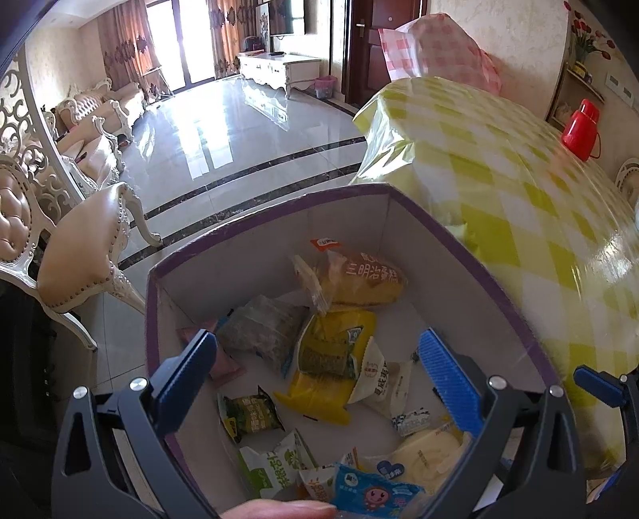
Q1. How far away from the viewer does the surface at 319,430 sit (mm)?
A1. 194 millimeters

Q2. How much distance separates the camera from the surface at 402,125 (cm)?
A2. 29 centimeters

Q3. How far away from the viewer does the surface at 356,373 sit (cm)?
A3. 19 centimeters

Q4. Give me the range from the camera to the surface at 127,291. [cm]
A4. 67 centimeters

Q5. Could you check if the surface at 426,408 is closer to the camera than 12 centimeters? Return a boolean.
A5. false

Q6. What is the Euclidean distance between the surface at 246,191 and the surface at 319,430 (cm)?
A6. 144 centimeters

